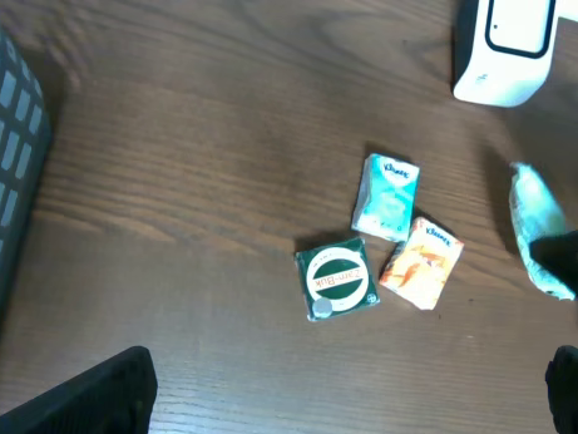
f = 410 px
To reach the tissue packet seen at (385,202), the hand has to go right.
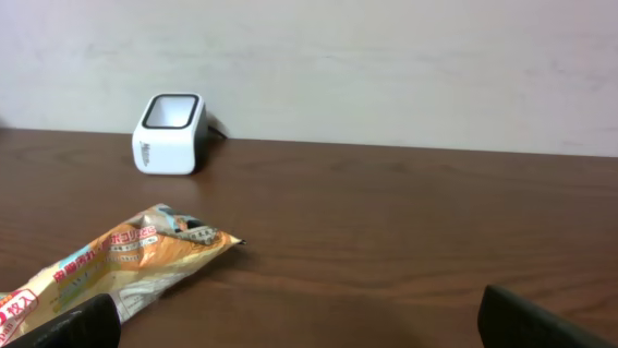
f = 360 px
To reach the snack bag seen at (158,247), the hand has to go left.
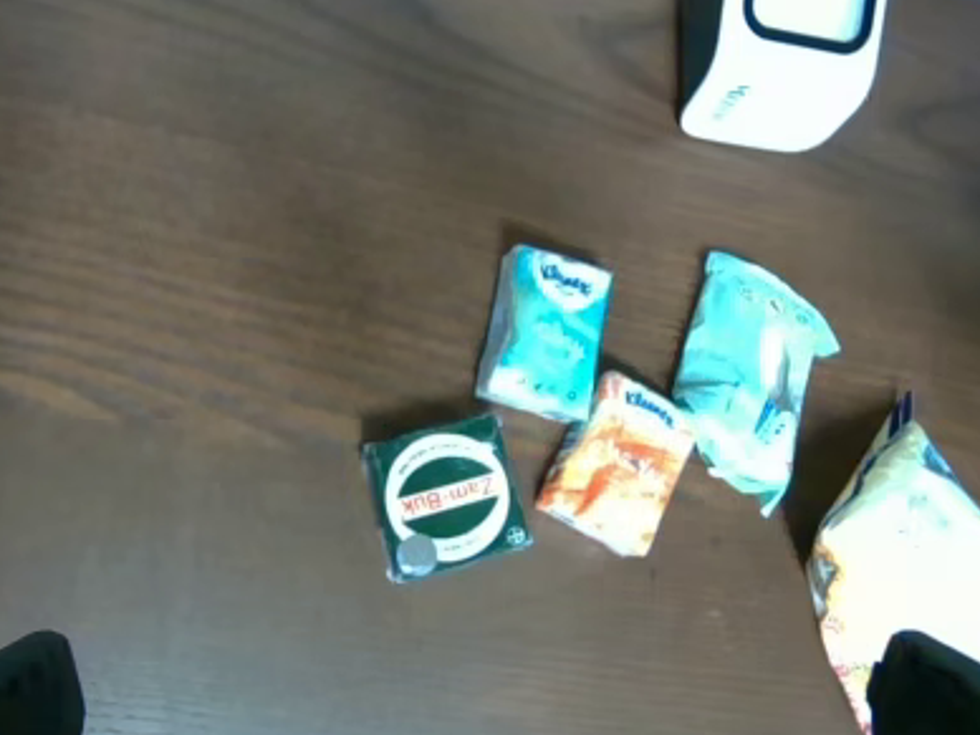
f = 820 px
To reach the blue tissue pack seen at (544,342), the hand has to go right.
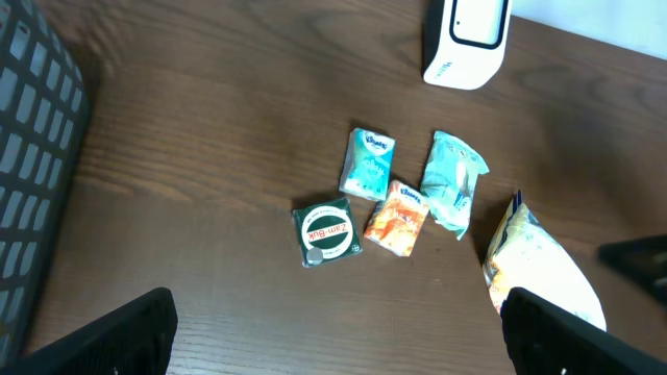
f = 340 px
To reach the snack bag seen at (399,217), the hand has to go right.
